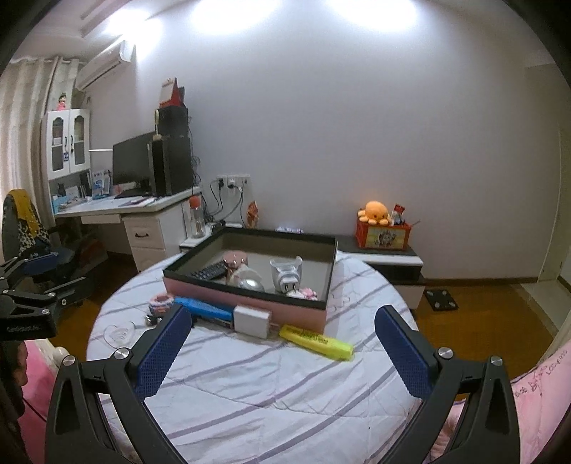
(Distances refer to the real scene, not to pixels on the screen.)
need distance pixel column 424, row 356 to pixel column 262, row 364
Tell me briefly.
Roughly 224 millimeters.
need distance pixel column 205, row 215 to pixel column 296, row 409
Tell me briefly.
Roughly 1522 millimeters.
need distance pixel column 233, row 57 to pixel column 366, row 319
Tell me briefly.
Roughly 1670 millimeters.
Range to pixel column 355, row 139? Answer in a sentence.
It's about 1220 millimeters away.
